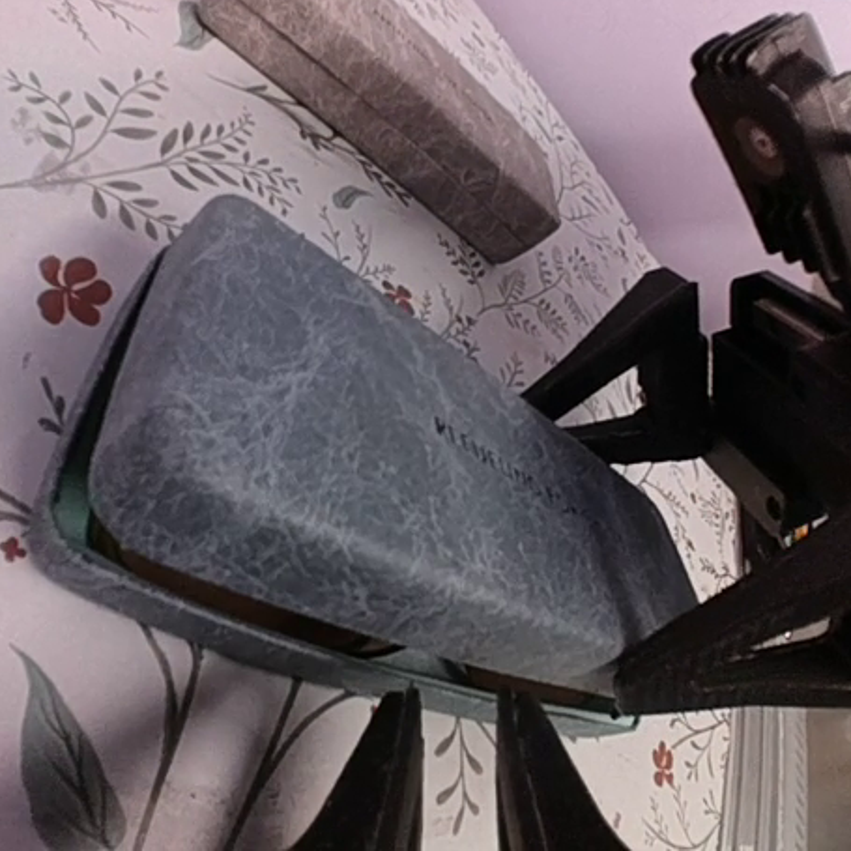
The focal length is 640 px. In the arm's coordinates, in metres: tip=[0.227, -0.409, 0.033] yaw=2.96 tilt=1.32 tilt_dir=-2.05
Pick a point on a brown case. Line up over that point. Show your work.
Brown case: pixel (380, 85)
Going straight down, the gripper lands at: (342, 735)
Gap right in the picture ≈ -0.039 m, ignoring height (the point only appears right of the landing spot because of the viewpoint)
Gap up in the picture ≈ 0.182 m
Picture right, in the arm's axes = (cos(yaw), sin(yaw)) = (cos(2.96), sin(2.96)) = (-0.984, 0.181)
Picture up, in the arm's axes = (-sin(yaw), cos(yaw)) = (-0.181, -0.984)
Move = gap right × picture right + gap up × picture up = -0.039 × (-0.984, 0.181) + 0.182 × (-0.181, -0.984) = (0.005, -0.186) m
New position = tip + move = (0.227, -0.409) + (0.005, -0.186) = (0.232, -0.595) m
Distance to move = √(0.005² + (-0.186)²) = 0.186 m
Lined up before the move (within 0.02 m)? 0.186 ≥ 0.02, so no
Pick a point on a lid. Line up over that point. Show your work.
Lid: pixel (331, 440)
Going straight down, the gripper lands at: (342, 735)
Gap right in the picture ≈ -0.041 m
Gap up in the picture ≈ 0.024 m
Picture right, in the arm's axes = (cos(yaw), sin(yaw)) = (cos(2.96), sin(2.96)) = (-0.984, 0.181)
Picture up, in the arm's axes = (-sin(yaw), cos(yaw)) = (-0.181, -0.984)
Move = gap right × picture right + gap up × picture up = -0.041 × (-0.984, 0.181) + 0.024 × (-0.181, -0.984) = (0.036, -0.031) m
New position = tip + move = (0.227, -0.409) + (0.036, -0.031) = (0.263, -0.440) m
Distance to move = √(0.036² + (-0.031)²) = 0.048 m
Lined up before the move (within 0.02 m)? 0.048 ≥ 0.02, so no
